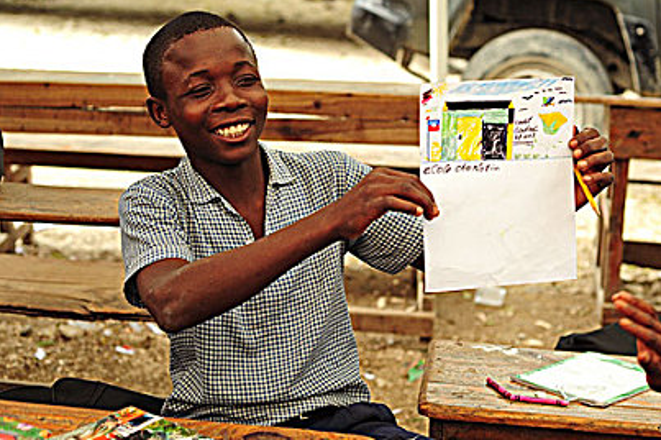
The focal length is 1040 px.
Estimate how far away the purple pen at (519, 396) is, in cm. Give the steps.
Opposite edges: (485, 382), (567, 406)
Actual size across the view: about 18.3 cm
Size in the image = sqrt((567 - 485)^2 + (406 - 382)^2) = 85 px
Distance from the camera = focal length * actual size / size in the image = 1040 * 18.3 / 85 = 223.9 cm
